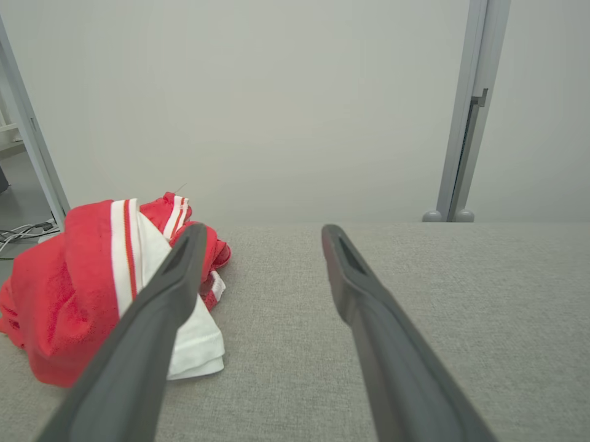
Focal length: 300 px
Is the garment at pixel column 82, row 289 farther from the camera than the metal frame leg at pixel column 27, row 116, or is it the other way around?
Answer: Looks like the metal frame leg.
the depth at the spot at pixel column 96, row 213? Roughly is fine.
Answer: 20 cm.
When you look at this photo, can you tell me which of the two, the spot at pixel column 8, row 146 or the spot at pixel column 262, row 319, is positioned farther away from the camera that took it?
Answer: The more distant is the spot at pixel column 8, row 146.
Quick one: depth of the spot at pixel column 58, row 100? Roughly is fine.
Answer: Roughly 66 cm from the viewpoint.
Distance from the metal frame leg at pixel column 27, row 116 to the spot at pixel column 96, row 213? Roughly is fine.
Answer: roughly 79 cm
